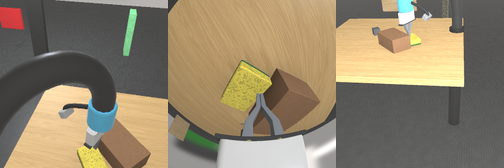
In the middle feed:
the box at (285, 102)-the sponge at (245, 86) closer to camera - The box
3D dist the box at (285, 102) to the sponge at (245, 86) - 8 cm
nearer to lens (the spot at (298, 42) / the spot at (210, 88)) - The spot at (298, 42)
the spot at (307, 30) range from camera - 10 cm
